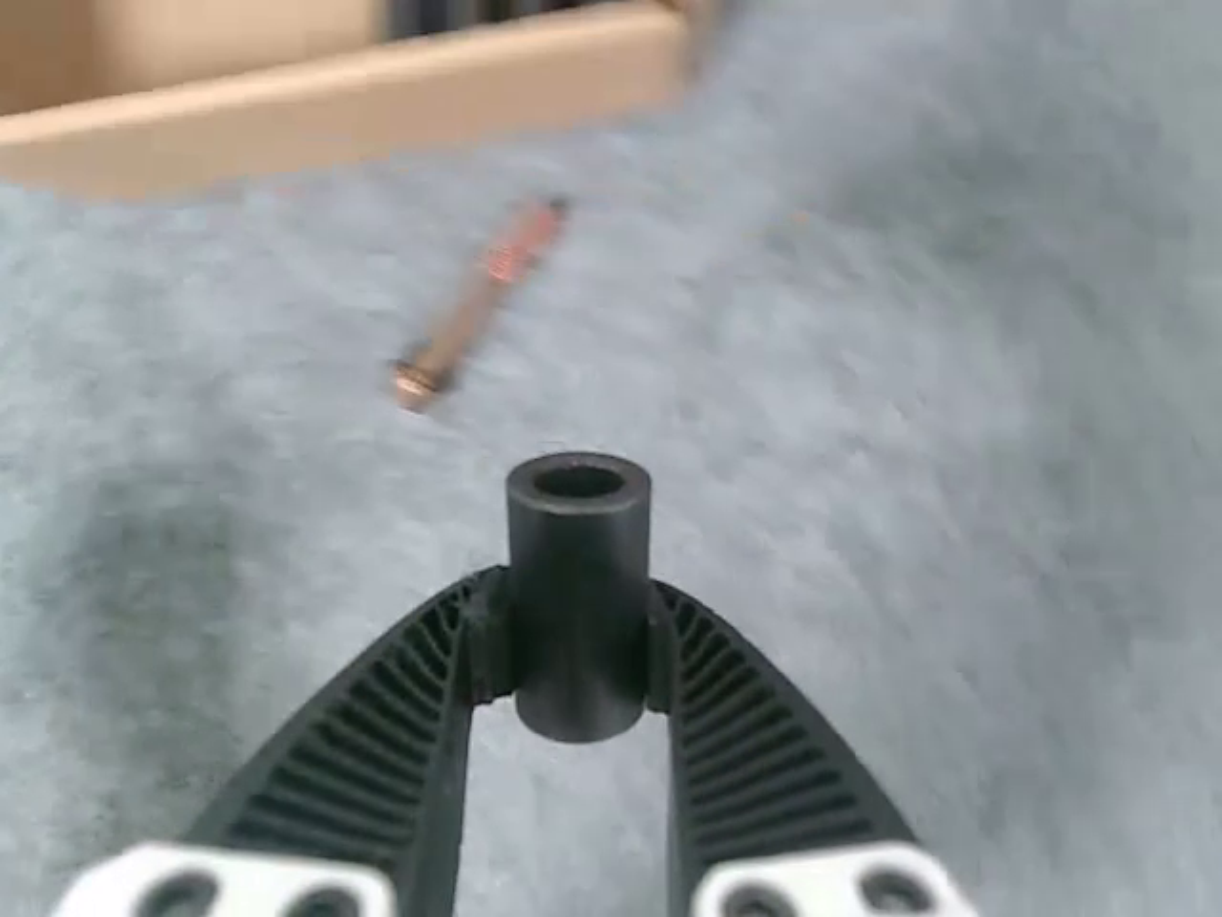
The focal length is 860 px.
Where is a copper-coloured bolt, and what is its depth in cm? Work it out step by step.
Location: (480, 304)
Opposite edges: (399, 400), (563, 201)
Apparent span = sqrt((563 - 399)^2 + (400 - 201)^2) = 258 px
Real span ≈ 7.8 cm
Depth = focal length * real span / apparent span = 860 * 7.8 / 258 = 26.0 cm
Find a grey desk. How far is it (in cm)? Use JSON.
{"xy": [995, 383], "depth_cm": 26.1}
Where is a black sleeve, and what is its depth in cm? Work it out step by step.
Location: (577, 554)
Opposite edges: (577, 451), (583, 742)
Apparent span = sqrt((583 - 577)^2 + (742 - 451)^2) = 291 px
Real span ≈ 4.2 cm
Depth = focal length * real span / apparent span = 860 * 4.2 / 291 = 12.4 cm
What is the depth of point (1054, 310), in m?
0.258
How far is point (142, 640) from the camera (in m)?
0.287
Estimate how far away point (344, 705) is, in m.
0.099
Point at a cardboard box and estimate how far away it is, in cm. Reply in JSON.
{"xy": [325, 104], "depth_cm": 21.1}
